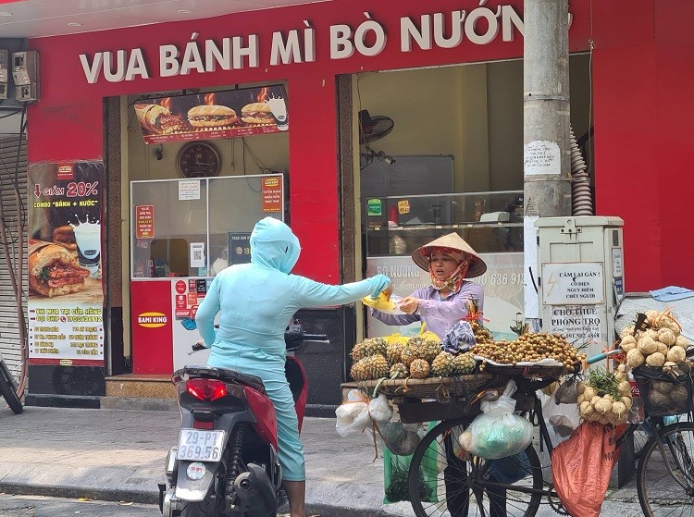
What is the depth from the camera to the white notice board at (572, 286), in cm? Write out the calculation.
Opposite edges: (540, 283), (603, 283)
Actual size parallel to the image plane ≈ 39.1 cm
Apparent size = 603 - 540 = 63 px
Focal length ≈ 1070 px
Depth = focal length * actual size / apparent size = 1070 * 39.1 / 63 = 664.1 cm
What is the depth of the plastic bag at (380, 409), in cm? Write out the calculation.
Opposite edges: (380, 394), (380, 422)
Actual size parallel to the image plane ≈ 14.3 cm
Apparent size = 422 - 394 = 28 px
Depth = focal length * actual size / apparent size = 1070 * 14.3 / 28 = 546.5 cm
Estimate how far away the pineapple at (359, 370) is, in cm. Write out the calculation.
Opposite edges: (361, 359), (361, 381)
Actual size parallel to the image plane ≈ 11.0 cm
Apparent size = 381 - 359 = 22 px
Depth = focal length * actual size / apparent size = 1070 * 11.0 / 22 = 535.0 cm
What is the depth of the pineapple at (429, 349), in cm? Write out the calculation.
Opposite edges: (435, 341), (424, 360)
Actual size parallel to the image plane ≈ 10.6 cm
Apparent size = sqrt((435 - 424)^2 + (360 - 341)^2) = 22 px
Depth = focal length * actual size / apparent size = 1070 * 10.6 / 22 = 515.5 cm
